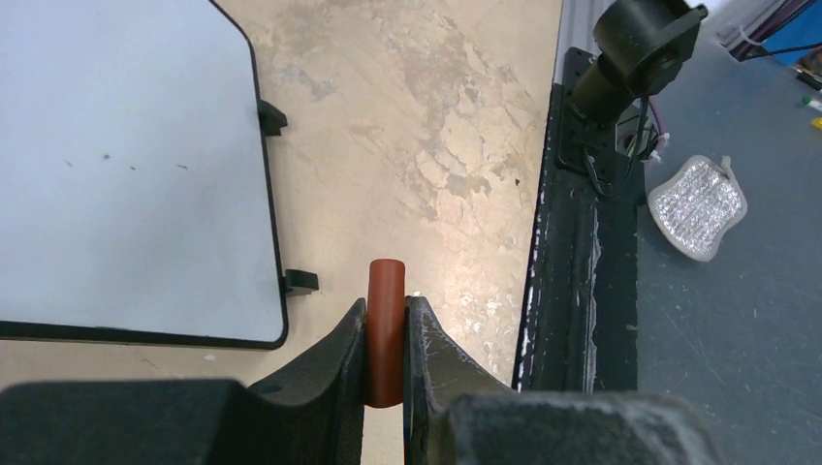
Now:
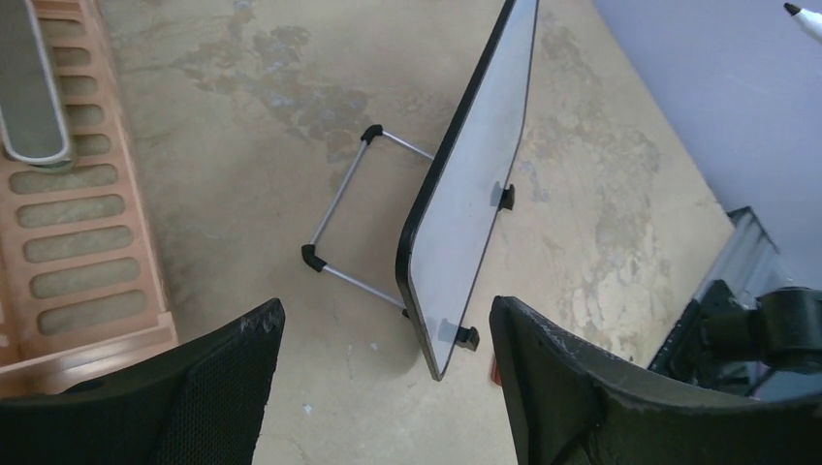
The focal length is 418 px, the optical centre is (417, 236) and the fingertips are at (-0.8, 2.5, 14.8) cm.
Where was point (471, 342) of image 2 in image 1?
[304, 286]
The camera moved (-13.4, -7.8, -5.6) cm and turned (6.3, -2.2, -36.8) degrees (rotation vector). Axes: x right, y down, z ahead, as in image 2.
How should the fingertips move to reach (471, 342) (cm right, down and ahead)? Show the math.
Same point in image 1: (304, 286)
Lens distortion: small
Corrected for the turn = (304, 286) rotated by (-6.3, 2.2, 36.8) degrees = (297, 256)
Parallax in x = 297 - 471 = -174 px
Pixels from centre = 297 - 417 = -120 px
Depth = (focal length · move right - pixels from centre · move ahead) / parallax = (418 · (-13.4) - (-120) · (-5.6)) / (-174) = (-5601.2 - 672) / (-174) = -6273.2 / (-174) = 36.1 cm
Right of the camera = (x - centre x) · depth / focal length = (471 - 417) · 36.1 / 418 = 4.7 cm
Down from the camera = (y - centre y) · depth / focal length = (342 - 236) · 36.1 / 418 = 9.2 cm
From the fingertips = (right, down, depth) - fingertips = (4.7, 9.2, 36.1) - (-0.8, 2.5, 14.8) = (5.5, 6.7, 21.3) cm
Between the fingers? no
